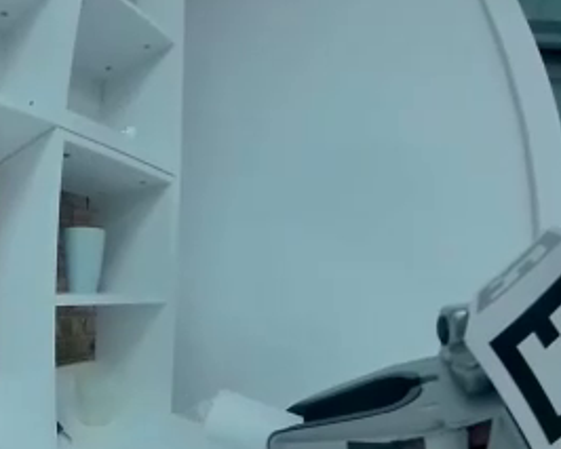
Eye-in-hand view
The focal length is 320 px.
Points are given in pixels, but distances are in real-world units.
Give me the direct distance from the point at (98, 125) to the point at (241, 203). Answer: 0.54 metres
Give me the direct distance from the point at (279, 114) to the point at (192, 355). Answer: 0.78 metres
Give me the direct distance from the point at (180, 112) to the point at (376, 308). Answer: 0.64 metres
